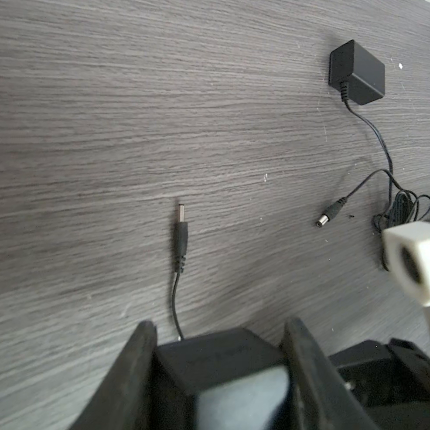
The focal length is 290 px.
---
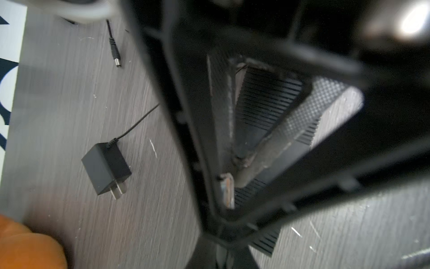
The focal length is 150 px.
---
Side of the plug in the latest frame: left.
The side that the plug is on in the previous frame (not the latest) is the right.
